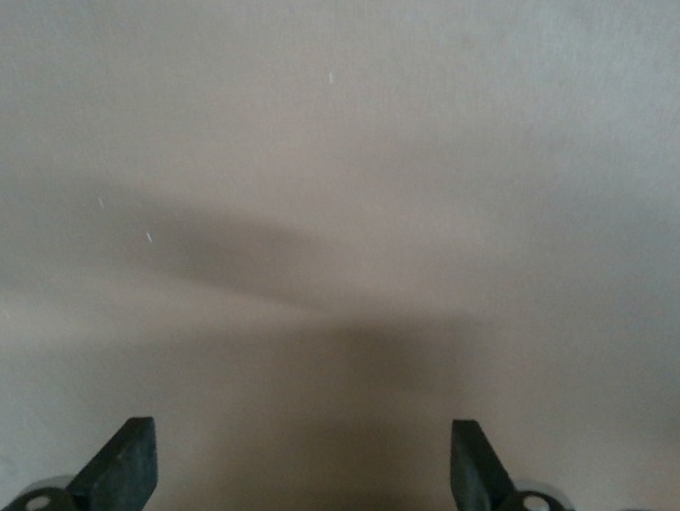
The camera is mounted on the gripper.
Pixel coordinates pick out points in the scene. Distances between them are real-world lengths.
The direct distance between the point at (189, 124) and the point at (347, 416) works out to 17.6 cm.
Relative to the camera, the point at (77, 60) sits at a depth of 20.1 cm.
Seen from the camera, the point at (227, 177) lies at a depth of 22.4 cm.
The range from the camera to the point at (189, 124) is 21.4 cm.
